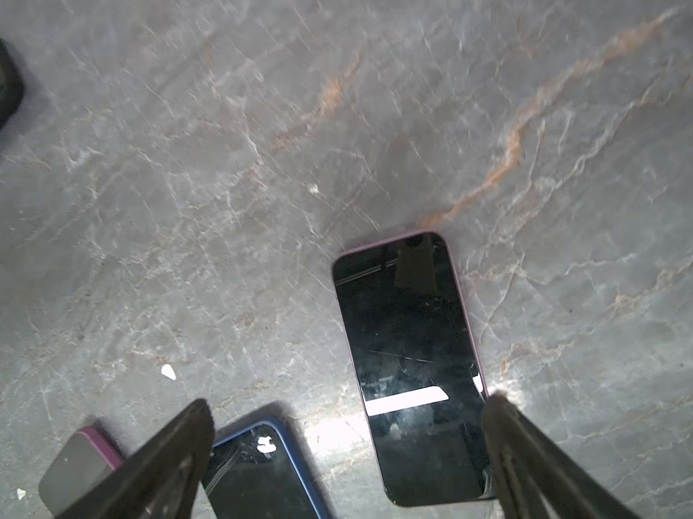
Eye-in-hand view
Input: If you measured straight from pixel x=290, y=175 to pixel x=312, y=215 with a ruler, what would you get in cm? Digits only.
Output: 2.9
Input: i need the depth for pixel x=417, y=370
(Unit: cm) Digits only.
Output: 17.5
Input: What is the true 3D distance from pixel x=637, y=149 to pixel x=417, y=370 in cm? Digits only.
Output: 16.3
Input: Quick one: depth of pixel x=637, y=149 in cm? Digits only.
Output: 15.4
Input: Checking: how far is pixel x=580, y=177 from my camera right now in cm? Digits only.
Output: 15.9
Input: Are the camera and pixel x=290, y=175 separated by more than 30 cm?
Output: No
